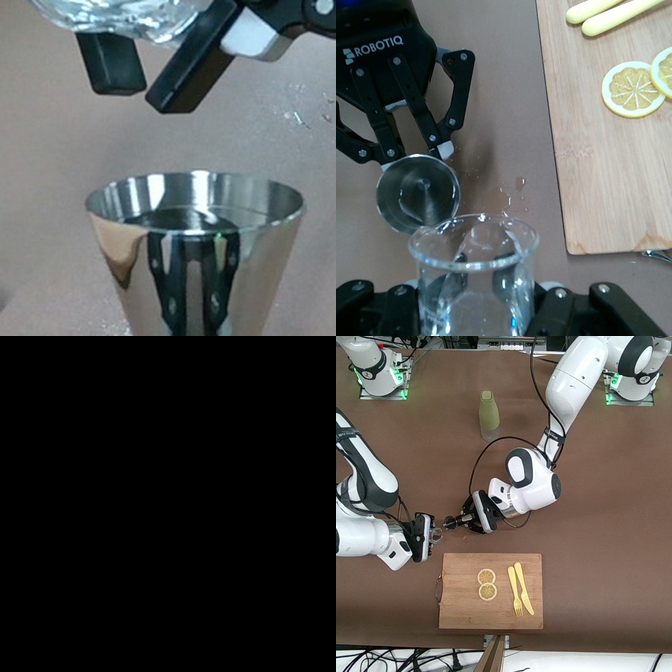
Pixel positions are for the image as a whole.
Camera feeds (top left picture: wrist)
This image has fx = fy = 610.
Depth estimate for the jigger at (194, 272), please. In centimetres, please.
I'd estimate 11.6 cm.

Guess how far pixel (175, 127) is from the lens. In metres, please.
Its depth is about 0.391 m.

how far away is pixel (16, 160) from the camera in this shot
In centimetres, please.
Its depth is about 33.4 cm.

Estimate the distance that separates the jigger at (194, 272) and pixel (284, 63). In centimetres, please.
My estimate is 40.1 cm.

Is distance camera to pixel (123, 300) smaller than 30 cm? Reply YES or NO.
YES

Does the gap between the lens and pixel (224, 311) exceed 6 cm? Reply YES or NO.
YES

